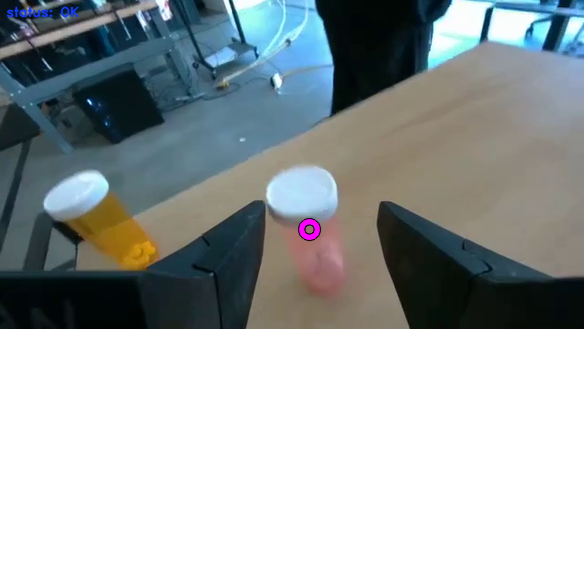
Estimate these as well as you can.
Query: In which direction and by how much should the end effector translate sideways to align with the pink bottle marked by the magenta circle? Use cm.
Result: 0.4 left
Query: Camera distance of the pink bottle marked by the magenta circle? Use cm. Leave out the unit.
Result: 11.3
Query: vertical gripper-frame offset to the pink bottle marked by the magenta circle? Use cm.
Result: 0.6 down
